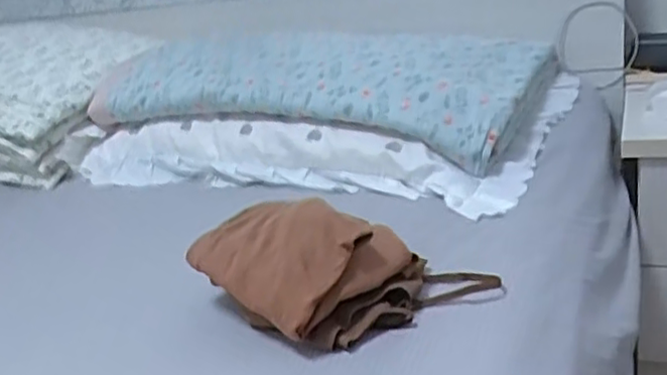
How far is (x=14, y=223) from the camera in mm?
1131

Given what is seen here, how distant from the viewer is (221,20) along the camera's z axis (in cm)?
139.8

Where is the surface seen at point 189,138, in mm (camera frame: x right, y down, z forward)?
(-226, -77, 1076)

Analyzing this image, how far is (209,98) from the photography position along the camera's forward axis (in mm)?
1034

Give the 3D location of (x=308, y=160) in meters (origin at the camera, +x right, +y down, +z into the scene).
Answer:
(-0.035, -0.038, 0.979)

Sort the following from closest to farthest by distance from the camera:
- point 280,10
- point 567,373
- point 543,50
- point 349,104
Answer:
point 567,373 < point 349,104 < point 543,50 < point 280,10

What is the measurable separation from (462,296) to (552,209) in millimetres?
219

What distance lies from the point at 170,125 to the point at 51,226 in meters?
0.255

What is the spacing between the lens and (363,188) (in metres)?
0.920

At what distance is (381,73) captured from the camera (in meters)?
0.954

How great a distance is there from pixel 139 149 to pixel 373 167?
41.7cm

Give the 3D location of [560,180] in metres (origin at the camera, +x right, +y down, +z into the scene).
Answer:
(0.300, -0.009, 0.900)

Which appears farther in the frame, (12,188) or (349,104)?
(12,188)

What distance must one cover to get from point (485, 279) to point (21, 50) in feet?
3.152

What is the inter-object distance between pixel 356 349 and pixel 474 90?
44.4cm

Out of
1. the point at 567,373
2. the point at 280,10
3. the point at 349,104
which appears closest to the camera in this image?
the point at 567,373

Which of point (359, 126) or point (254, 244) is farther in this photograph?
point (359, 126)

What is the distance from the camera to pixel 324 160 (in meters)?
0.970

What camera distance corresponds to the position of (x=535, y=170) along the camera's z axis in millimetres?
911

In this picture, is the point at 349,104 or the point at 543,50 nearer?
the point at 349,104

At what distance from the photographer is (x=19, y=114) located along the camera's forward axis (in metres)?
1.093

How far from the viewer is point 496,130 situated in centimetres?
87.6

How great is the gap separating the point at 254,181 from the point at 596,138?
1.814 feet
